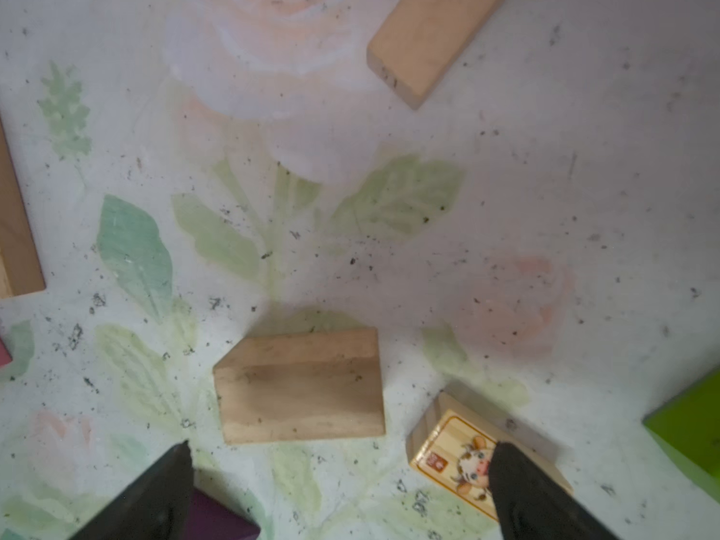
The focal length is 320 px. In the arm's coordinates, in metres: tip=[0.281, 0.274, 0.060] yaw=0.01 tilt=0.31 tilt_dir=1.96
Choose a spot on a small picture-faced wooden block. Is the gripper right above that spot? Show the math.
Small picture-faced wooden block: pixel (453, 452)
Where the gripper would land: (345, 416)
Gap right in the picture ≈ 0.041 m
Gap up in the picture ≈ -0.020 m
Picture right, in the arm's axes = (cos(yaw), sin(yaw)) = (cos(0.01), sin(0.01)) = (1.000, 0.010)
Picture up, in the arm's axes = (-sin(yaw), cos(yaw)) = (-0.010, 1.000)
Move = gap right × picture right + gap up × picture up = 0.041 × (1.000, 0.010) + (-0.020) × (-0.010, 1.000) = (0.041, -0.020) m
Target = tip + move = (0.281, 0.274) + (0.041, -0.020) = (0.322, 0.254) m
Length of the move = √(0.041² + (-0.020)²) = 0.046 m
Lined up (within 0.02 m)? 0.046 ≥ 0.02, so no
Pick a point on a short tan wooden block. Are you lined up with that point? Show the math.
Short tan wooden block: pixel (298, 387)
Where the gripper would land: (345, 416)
Gap right in the picture ≈ -0.018 m
Gap up in the picture ≈ 0.010 m
Picture right, in the arm's axes = (cos(yaw), sin(yaw)) = (cos(0.01), sin(0.01)) = (1.000, 0.010)
Picture up, in the arm's axes = (-sin(yaw), cos(yaw)) = (-0.010, 1.000)
Move = gap right × picture right + gap up × picture up = -0.018 × (1.000, 0.010) + 0.010 × (-0.010, 1.000) = (-0.018, 0.010) m
Target = tip + move = (0.281, 0.274) + (-0.018, 0.010) = (0.263, 0.284) m
Length of the move = √((-0.018)² + 0.010²) = 0.021 m
Lined up (within 0.02 m)? 0.021 ≥ 0.02, so no
